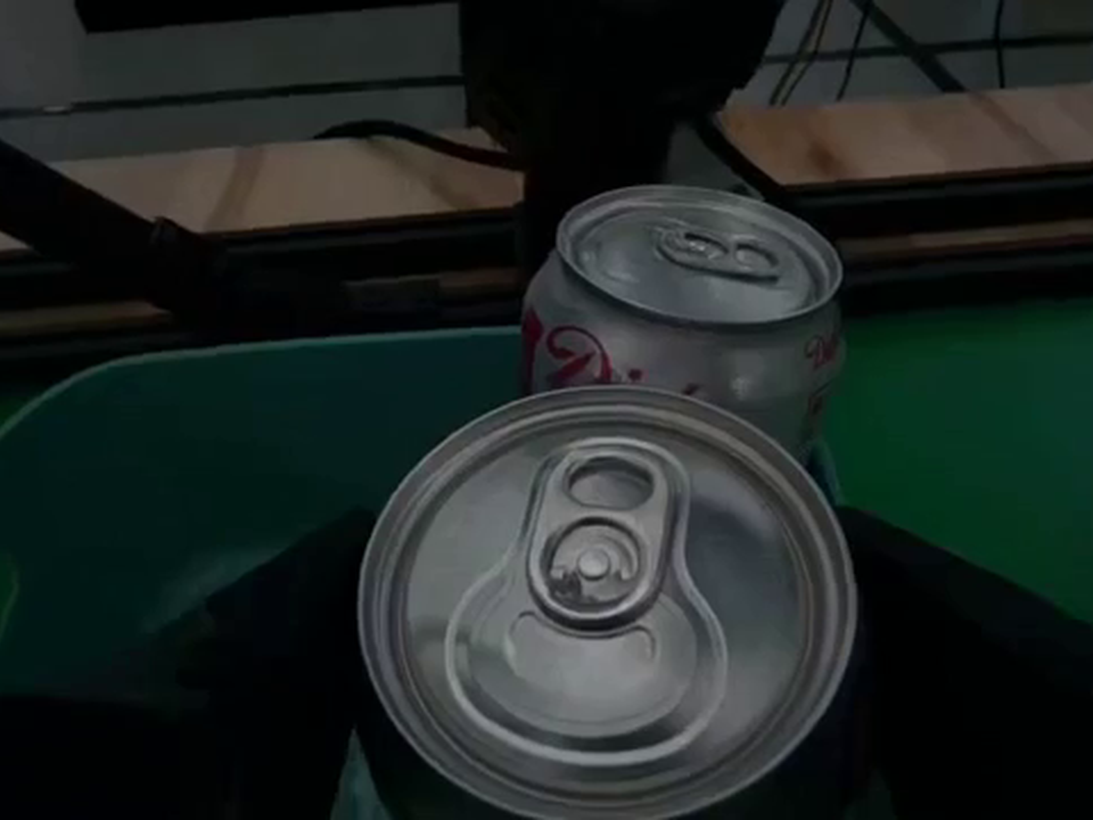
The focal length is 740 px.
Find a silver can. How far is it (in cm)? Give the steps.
Location: (606, 613)
Edges: (358, 604), (854, 601)
Size in pixels = √((854 - 358)² + (604 - 601)²) = 496 px
Actual size ≈ 5.2 cm
Depth = focal length · actual size / size in pixels = 740 · 5.2 / 496 = 7.8 cm
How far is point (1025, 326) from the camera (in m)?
0.265
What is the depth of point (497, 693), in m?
0.075
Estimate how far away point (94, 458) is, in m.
0.191
